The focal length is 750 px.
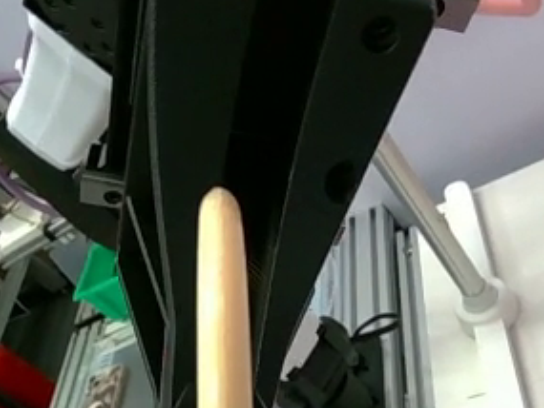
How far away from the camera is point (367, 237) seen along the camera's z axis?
951 mm

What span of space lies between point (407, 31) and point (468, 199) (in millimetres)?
728

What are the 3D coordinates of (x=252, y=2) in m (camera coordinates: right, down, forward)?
(-0.004, -0.040, 0.154)

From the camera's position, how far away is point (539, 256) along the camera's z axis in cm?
77.1

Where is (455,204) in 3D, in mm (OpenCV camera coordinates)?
(207, 3, 868)

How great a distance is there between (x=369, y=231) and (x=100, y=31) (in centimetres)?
69.8

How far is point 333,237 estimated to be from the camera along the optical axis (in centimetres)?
17.2

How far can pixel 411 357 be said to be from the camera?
78.2cm

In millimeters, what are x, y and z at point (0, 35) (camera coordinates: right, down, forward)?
(-299, -185, 834)

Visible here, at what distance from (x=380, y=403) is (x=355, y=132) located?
2.067ft

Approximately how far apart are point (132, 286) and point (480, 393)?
0.566 m

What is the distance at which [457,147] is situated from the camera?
35.97 inches

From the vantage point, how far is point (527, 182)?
855mm

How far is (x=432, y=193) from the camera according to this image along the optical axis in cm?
96.1

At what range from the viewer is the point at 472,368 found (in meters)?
0.724

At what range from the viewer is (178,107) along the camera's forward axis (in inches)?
6.34

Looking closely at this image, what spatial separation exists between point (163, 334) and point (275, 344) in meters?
0.042

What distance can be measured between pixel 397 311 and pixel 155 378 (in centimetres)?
67.0
